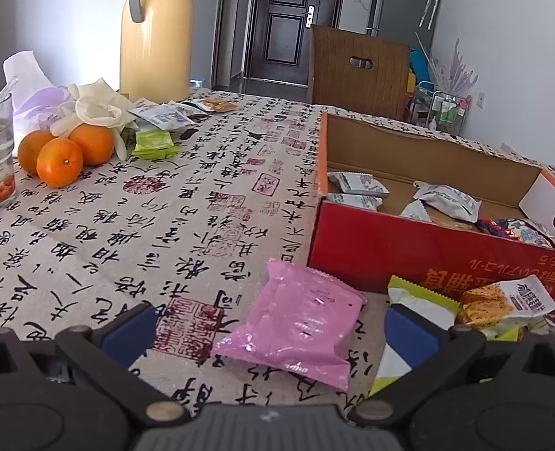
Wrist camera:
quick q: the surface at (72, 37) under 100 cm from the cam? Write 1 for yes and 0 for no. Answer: 0
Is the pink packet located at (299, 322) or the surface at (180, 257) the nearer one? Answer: The pink packet located at (299, 322).
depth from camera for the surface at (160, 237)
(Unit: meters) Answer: 0.283 m.
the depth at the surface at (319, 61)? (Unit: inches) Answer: 44.3 in.
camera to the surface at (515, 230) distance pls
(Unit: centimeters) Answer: 31.9 cm.
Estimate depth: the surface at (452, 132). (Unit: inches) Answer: 80.3 in.
